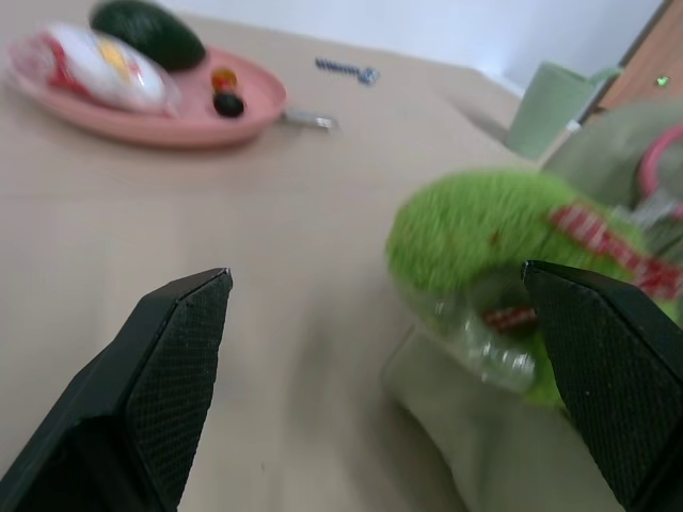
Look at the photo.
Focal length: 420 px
(1) What depth does the camera see the red striped detail seen at <593, 233> at?
Options: 7.4 inches | 3.9 inches | 14.0 inches | 2.1 inches
Solution: 3.9 inches
(2) Does the surface at <168, 366> sit beyond the 6.4 inches mark from the camera?
Options: Yes | No
Solution: No
(3) How big is the depth gap between the surface at <183, 223> and the surface at <89, 289>?
Options: 2.1 inches | 1.0 inches
Solution: 2.1 inches
